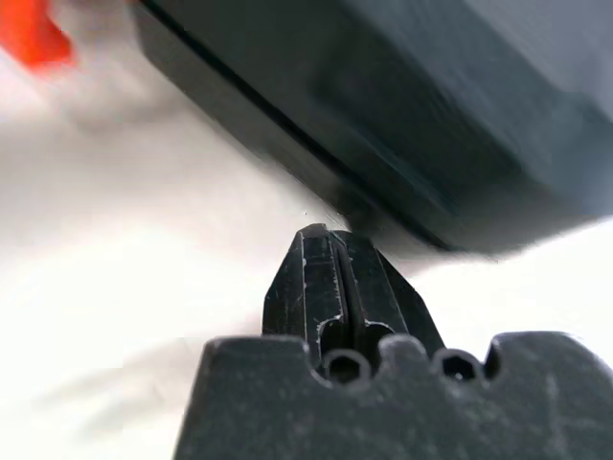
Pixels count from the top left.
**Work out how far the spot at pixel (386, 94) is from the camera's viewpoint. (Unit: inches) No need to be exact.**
3 in.

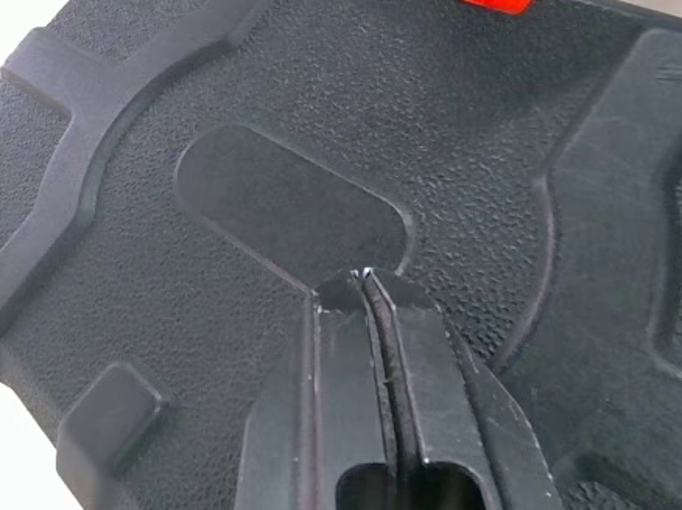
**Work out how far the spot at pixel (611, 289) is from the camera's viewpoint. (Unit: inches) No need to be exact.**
4 in.

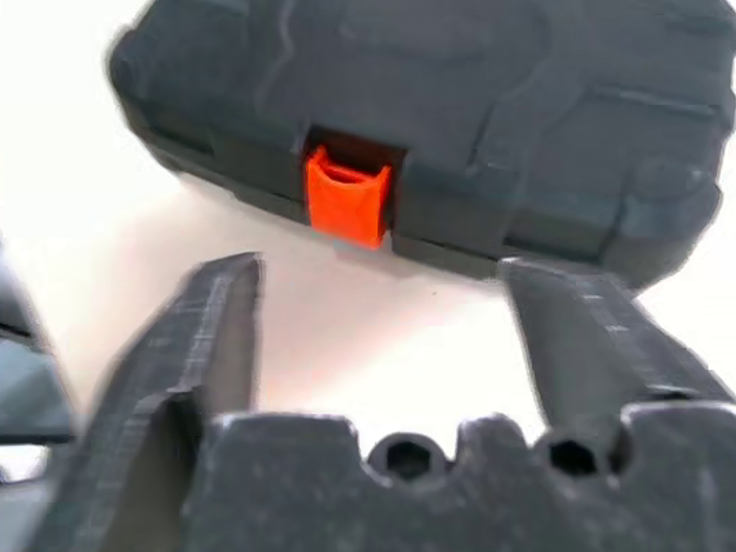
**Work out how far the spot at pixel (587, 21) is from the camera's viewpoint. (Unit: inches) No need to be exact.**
7 in.

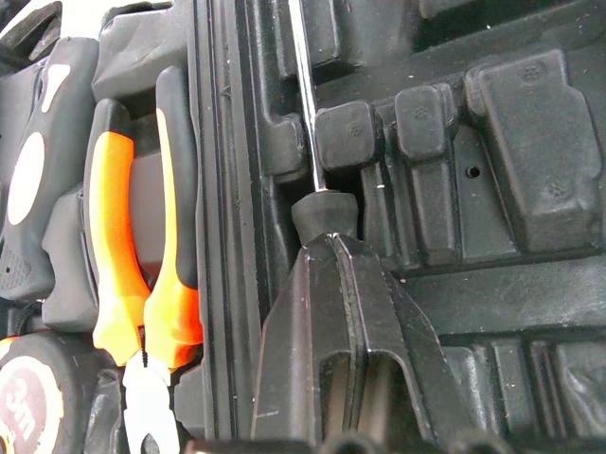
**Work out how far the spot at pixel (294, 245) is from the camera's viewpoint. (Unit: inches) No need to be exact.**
4 in.

